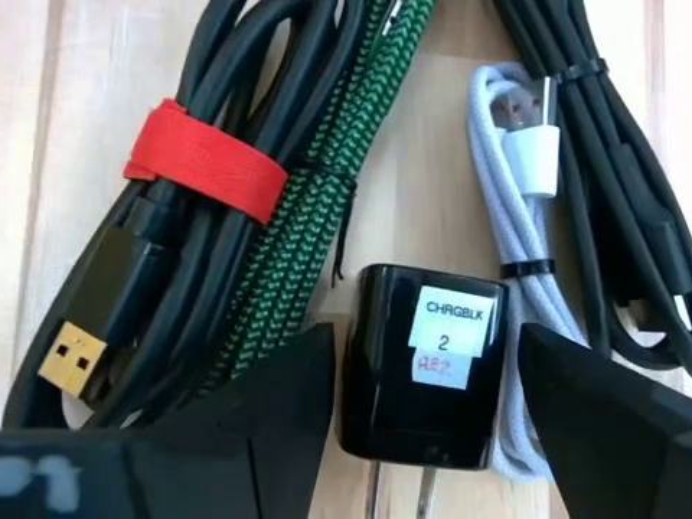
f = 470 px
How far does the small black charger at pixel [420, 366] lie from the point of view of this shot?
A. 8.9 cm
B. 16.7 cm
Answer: A.
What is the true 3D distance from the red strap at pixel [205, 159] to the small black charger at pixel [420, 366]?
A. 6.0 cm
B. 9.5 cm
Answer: A.
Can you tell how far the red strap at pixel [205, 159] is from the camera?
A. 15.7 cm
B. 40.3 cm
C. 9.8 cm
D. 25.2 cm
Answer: C.
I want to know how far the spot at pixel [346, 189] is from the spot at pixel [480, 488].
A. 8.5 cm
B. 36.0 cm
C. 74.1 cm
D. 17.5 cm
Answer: A.
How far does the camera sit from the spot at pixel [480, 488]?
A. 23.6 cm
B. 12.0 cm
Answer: B.
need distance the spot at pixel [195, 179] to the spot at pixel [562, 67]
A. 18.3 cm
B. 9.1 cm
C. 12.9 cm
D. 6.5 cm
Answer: B.
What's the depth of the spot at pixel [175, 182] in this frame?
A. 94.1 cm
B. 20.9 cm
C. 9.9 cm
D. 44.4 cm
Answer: C.
